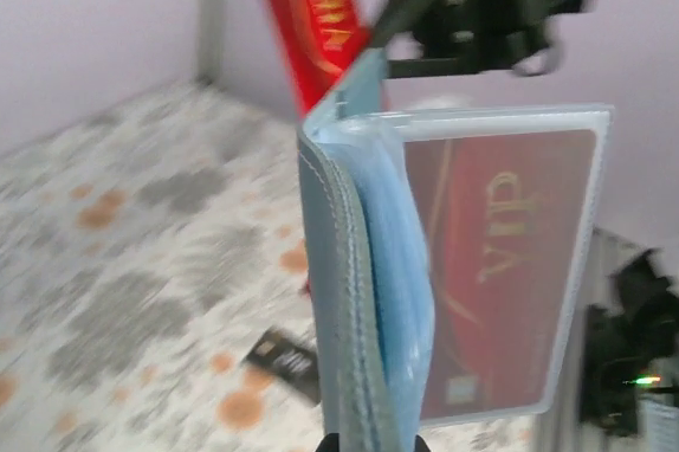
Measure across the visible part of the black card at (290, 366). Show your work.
Physical size: about 4.2 cm
Opposite edges: (282, 379), (303, 346)
Size in pixels = sqrt((303 - 282)^2 + (379 - 346)^2) = 39 px
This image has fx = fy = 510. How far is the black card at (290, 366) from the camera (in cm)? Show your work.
Depth = focal length * physical size / size in pixels = 510 * 4.2 / 39 = 54.9 cm
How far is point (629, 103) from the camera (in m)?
0.73
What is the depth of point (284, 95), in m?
0.92
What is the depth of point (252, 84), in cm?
92.9
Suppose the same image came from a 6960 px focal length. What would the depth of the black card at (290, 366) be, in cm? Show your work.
Depth = focal length * physical size / size in pixels = 6960 * 4.2 / 39 = 749.5 cm
